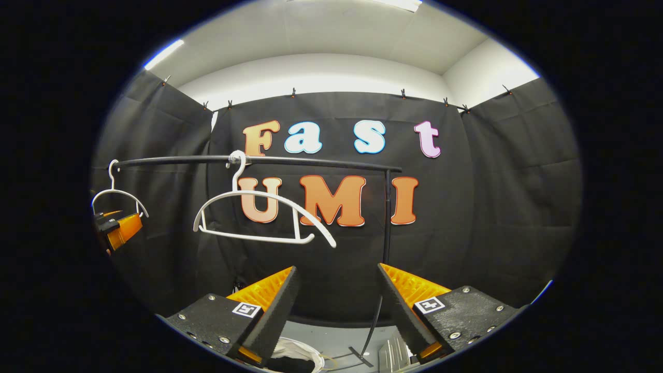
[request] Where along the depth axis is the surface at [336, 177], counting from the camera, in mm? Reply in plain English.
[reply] The z-distance from the camera to the surface at [336, 177] is 939 millimeters.
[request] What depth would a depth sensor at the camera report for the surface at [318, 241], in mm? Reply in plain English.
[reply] The camera's distance to the surface at [318, 241] comes out to 936 millimeters.
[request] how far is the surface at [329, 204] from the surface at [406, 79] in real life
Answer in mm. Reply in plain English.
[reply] From the surface at [406, 79] to the surface at [329, 204] it is 1526 millimeters.
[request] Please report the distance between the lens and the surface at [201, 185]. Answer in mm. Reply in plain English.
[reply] From the lens, the surface at [201, 185] is about 858 millimeters away.
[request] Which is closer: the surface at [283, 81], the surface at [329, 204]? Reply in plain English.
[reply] From the camera's viewpoint, the closer of the surface at [283, 81] and the surface at [329, 204] is the surface at [329, 204].
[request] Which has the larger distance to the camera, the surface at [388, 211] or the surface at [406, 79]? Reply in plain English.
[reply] Of the surface at [388, 211] and the surface at [406, 79], the more distant from the viewpoint is the surface at [406, 79].
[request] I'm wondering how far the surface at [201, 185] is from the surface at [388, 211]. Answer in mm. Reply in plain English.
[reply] The surface at [201, 185] lies at a distance from the surface at [388, 211] of about 1135 millimeters.
